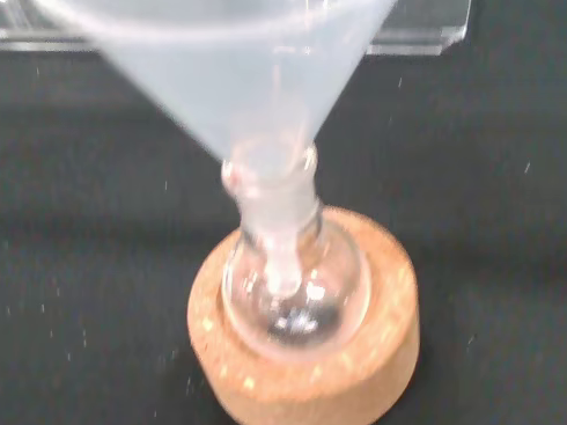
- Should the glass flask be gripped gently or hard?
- Gently
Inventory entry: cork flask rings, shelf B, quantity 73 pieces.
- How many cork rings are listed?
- 73 pieces
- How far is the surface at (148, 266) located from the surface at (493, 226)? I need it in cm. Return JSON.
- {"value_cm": 14.4}
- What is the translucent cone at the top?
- A funnel
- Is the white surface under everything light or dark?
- Dark
